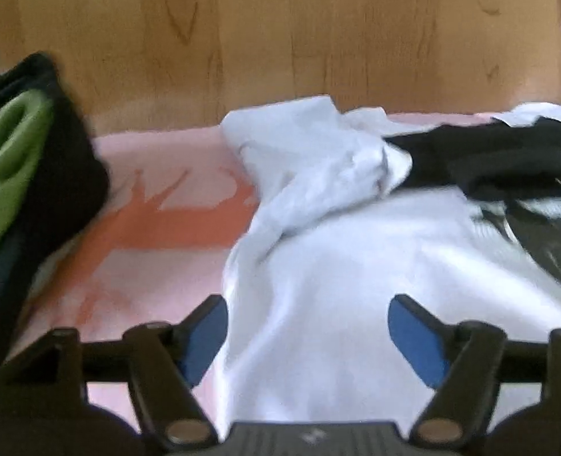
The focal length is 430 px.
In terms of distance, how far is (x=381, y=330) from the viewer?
0.632ft

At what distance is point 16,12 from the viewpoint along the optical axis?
415 mm

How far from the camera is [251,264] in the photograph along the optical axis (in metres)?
0.23

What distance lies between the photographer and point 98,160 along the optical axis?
30.5cm

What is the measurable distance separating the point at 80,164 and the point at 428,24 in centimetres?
41.3

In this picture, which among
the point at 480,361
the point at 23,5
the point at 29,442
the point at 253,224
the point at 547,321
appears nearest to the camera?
the point at 29,442

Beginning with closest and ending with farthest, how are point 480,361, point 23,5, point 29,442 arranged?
point 29,442, point 480,361, point 23,5

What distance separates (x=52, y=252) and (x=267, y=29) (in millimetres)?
342

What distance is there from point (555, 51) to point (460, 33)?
0.14m

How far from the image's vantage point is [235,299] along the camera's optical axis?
8.30 inches

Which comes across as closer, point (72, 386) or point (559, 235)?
point (72, 386)

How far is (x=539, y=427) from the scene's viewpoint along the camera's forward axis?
54 mm

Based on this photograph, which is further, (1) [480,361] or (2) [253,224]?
(2) [253,224]

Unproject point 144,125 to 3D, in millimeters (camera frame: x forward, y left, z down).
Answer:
(510, 173, -127)

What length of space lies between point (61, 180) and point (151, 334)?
154 millimetres

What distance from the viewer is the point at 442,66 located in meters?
0.47

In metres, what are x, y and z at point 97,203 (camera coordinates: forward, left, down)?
(0.307, 0.141, -0.017)

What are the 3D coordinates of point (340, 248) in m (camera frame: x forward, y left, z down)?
(0.247, -0.035, 0.012)

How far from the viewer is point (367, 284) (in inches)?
8.63

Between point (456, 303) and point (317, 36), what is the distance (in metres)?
0.37

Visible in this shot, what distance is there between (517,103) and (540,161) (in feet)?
0.87

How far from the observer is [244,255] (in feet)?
0.78

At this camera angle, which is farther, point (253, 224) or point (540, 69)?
point (540, 69)
